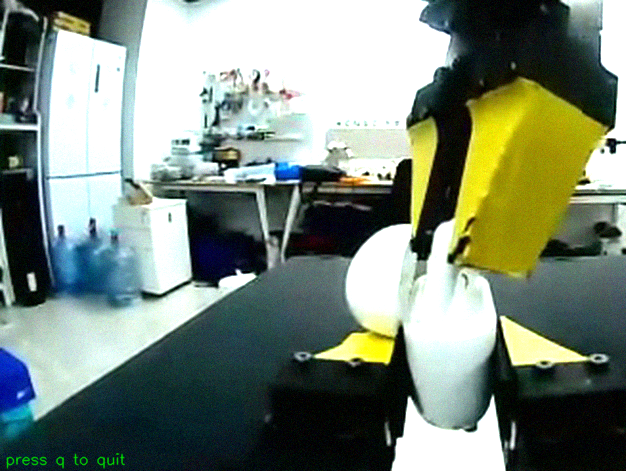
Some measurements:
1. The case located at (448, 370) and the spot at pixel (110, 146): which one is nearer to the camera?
Looks like the case located at (448, 370).
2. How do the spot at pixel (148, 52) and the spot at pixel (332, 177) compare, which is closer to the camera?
The spot at pixel (332, 177) is closer.
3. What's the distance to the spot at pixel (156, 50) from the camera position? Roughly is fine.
Around 3.3 m.
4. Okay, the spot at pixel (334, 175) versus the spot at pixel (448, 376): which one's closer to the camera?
Looks like the spot at pixel (448, 376).
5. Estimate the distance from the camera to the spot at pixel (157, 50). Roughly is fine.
3.4 m from the camera.
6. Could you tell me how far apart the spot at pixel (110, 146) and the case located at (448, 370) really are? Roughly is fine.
I get 3.7 m.
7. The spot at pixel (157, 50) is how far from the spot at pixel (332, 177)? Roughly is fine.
roughly 2.2 m
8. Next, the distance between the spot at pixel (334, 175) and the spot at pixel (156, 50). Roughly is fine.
2.2 m
